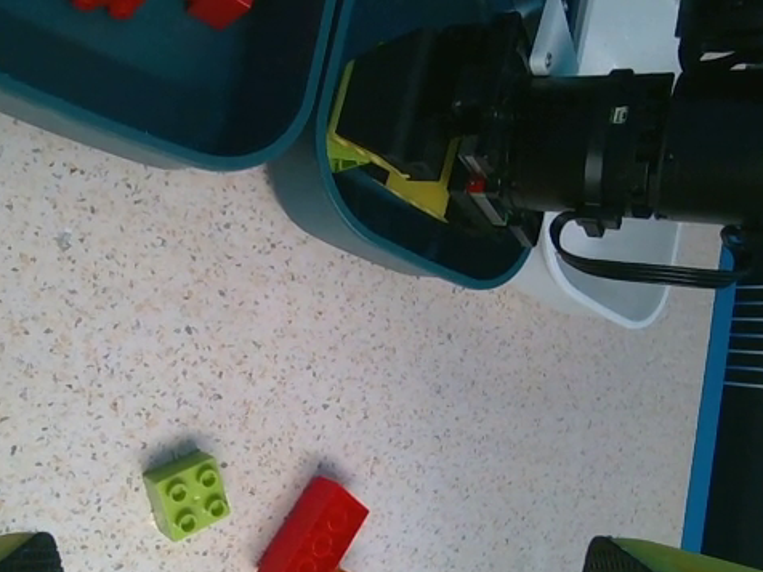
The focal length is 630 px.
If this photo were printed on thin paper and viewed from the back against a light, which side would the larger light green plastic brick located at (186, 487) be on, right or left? right
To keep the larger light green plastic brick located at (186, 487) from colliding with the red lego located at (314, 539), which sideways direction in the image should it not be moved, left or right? right
